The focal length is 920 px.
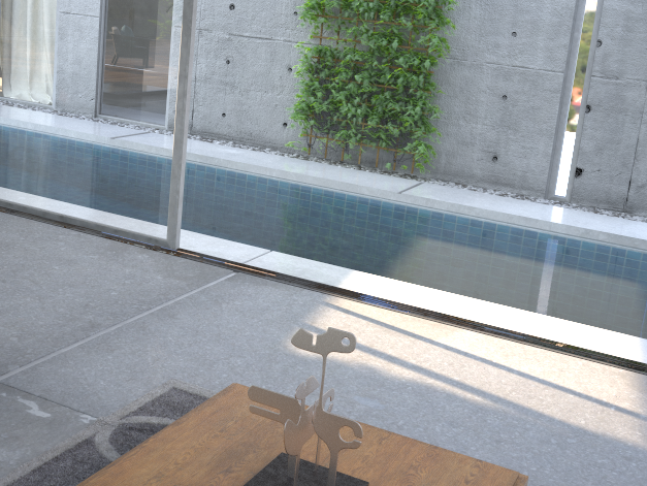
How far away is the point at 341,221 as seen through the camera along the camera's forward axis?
25.5 feet

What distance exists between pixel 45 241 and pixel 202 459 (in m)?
3.61

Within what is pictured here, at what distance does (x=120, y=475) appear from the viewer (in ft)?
8.92

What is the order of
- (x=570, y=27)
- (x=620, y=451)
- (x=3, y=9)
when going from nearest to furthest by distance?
(x=620, y=451) → (x=3, y=9) → (x=570, y=27)

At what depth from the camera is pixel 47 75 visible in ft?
21.0

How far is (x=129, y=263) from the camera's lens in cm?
582

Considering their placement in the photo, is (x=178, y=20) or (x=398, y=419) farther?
(x=178, y=20)

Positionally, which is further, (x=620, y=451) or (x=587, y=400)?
(x=587, y=400)

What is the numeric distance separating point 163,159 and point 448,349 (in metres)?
2.36

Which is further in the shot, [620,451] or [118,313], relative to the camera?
[118,313]

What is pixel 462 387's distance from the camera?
4.53 metres

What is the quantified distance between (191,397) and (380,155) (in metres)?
6.17

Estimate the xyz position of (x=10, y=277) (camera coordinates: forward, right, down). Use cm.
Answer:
(533, -185, 20)

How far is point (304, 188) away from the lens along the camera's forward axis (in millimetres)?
8935

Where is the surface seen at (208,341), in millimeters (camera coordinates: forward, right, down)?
(4730, -592, 504)

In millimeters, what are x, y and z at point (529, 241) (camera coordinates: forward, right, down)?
(7789, 1722, -14)

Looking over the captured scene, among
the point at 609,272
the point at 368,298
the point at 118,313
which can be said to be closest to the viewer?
the point at 118,313

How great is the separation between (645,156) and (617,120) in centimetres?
42

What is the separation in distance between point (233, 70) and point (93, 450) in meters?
7.45

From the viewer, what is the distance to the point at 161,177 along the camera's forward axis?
6145mm

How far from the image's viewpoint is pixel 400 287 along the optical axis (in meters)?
5.98

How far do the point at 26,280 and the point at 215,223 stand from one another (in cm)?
219

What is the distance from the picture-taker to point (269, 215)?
7729 millimetres
